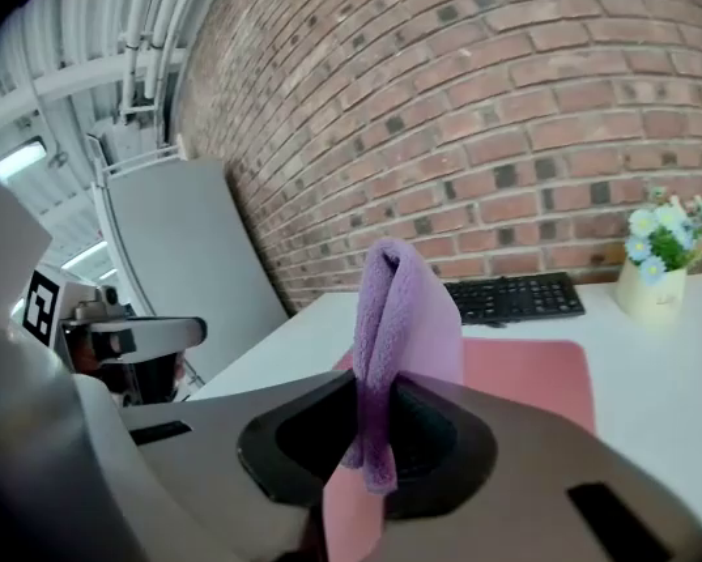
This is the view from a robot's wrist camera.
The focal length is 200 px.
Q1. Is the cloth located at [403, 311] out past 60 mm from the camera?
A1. yes

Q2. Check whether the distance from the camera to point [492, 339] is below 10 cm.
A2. no

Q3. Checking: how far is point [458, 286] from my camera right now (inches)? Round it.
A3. 16 in

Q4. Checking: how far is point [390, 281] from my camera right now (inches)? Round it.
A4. 4 in

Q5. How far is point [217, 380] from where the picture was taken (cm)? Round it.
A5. 48 cm

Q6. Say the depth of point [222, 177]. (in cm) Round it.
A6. 77 cm

